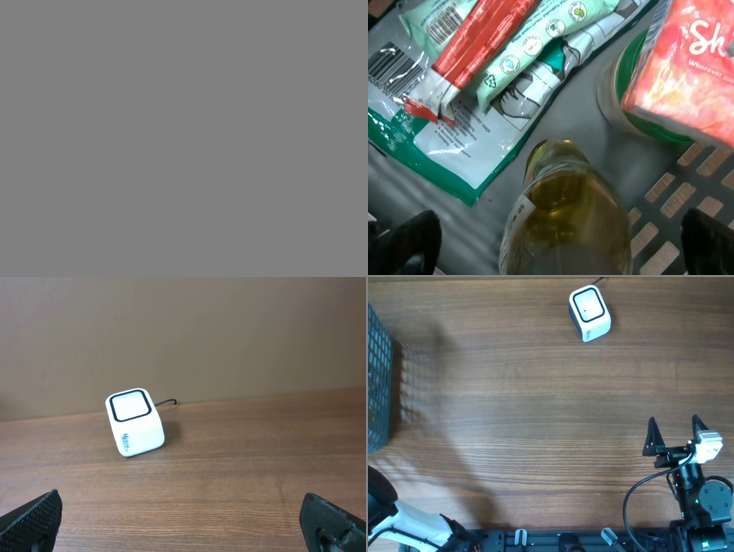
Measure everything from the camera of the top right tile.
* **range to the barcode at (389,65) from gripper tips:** 0.17 m
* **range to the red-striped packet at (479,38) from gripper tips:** 0.12 m
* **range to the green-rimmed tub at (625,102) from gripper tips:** 0.06 m
